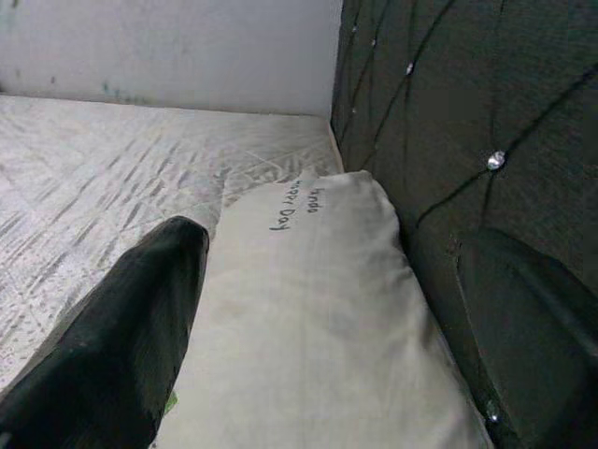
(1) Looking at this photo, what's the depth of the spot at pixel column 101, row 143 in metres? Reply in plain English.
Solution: It's roughly 1.116 m from the lens.
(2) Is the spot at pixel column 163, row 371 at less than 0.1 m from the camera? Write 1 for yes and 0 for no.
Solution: 1
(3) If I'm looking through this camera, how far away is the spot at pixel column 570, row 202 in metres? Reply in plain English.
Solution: Looks like 0.257 m.
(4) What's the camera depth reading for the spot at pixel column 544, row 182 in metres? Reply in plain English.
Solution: The spot at pixel column 544, row 182 sits about 0.284 m away.
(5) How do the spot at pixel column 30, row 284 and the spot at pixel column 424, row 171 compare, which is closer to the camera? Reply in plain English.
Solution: The spot at pixel column 424, row 171 sits closer.
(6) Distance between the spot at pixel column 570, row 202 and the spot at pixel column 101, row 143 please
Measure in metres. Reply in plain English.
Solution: They're about 1.169 m apart.
